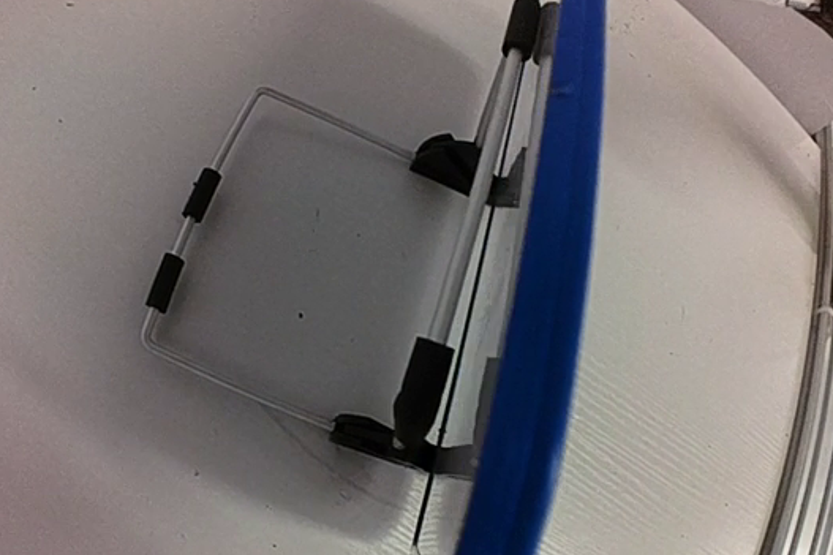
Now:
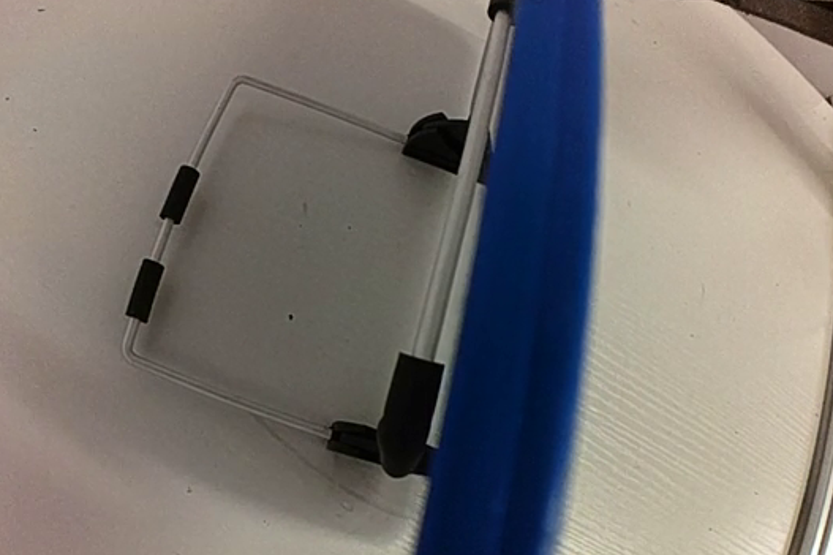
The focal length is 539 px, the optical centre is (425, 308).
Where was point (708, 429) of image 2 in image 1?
[683, 441]
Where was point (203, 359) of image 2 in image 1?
[216, 351]
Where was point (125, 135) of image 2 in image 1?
[149, 133]
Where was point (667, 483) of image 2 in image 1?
[643, 489]
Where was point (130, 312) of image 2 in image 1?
[150, 302]
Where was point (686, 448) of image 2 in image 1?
[662, 458]
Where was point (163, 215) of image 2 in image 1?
[185, 213]
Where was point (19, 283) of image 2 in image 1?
[40, 268]
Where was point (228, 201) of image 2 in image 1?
[246, 204]
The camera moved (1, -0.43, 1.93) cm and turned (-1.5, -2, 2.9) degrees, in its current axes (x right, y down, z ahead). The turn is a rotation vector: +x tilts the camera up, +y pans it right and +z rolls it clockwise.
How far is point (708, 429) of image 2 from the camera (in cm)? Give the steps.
Same point in image 1: (683, 441)
Lens distortion: too large to triangulate
Depth ≈ 29.0 cm
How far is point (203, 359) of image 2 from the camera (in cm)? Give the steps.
Same point in image 1: (216, 351)
Lens distortion: too large to triangulate
Depth ≈ 22.6 cm
